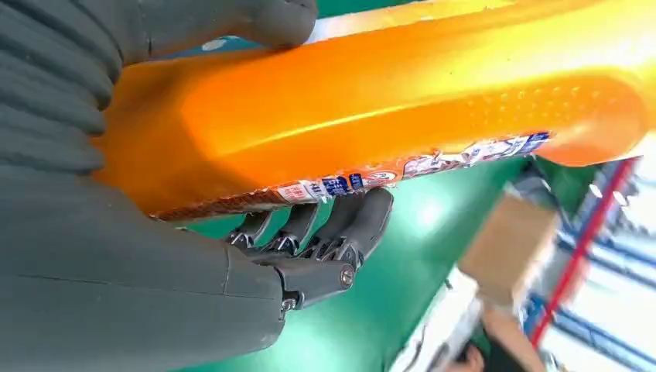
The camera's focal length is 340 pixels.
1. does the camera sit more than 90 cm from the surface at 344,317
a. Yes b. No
b
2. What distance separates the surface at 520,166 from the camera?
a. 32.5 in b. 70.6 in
a
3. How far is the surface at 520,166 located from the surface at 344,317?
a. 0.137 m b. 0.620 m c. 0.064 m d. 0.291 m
b
